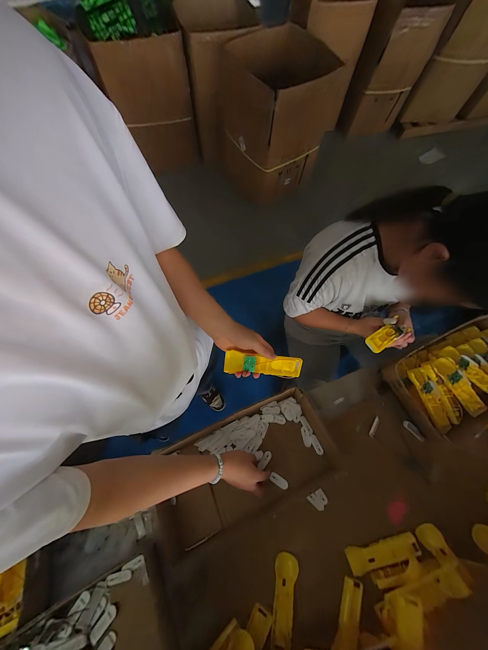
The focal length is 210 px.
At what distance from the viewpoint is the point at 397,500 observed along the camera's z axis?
0.521 m

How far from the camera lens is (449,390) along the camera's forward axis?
568 millimetres

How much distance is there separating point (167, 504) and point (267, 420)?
1.044 feet

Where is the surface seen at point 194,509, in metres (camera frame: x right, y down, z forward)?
(-0.121, 0.452, 0.506)

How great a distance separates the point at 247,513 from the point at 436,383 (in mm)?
596

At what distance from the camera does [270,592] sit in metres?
0.535

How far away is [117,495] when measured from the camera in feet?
1.069

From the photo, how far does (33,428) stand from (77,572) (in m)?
0.560

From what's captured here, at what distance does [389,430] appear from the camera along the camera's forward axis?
0.579 meters

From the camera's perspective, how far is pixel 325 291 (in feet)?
1.821

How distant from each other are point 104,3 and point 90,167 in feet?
6.612

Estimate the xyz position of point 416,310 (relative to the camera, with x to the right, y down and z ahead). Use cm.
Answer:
(148.4, -12.5, 179.2)

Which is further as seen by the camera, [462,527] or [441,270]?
[462,527]

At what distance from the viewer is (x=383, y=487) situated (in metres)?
0.536

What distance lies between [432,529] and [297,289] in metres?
0.676

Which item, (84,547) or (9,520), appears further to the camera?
(84,547)

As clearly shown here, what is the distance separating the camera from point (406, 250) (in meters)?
0.456

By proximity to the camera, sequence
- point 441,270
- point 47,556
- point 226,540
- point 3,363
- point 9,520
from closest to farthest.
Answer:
point 3,363 < point 9,520 < point 441,270 < point 47,556 < point 226,540

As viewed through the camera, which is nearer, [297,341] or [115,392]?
[115,392]

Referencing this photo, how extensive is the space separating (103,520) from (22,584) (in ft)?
1.219

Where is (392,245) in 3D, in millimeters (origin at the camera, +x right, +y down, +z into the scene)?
(342, -183, 482)

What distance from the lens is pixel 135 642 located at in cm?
39.3

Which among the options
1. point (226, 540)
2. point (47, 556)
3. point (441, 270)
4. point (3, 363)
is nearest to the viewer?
point (3, 363)
